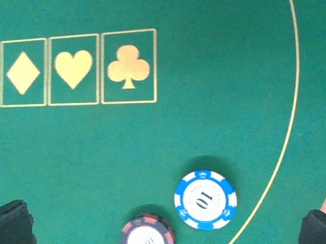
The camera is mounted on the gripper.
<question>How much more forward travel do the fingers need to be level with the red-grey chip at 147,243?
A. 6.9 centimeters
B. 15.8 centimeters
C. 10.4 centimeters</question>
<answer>A</answer>
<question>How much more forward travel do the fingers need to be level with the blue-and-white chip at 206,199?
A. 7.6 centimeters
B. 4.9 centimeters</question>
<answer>A</answer>
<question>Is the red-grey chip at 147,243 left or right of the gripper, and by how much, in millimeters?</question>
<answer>15 millimeters to the left</answer>
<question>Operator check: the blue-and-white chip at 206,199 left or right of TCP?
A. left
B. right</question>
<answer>B</answer>
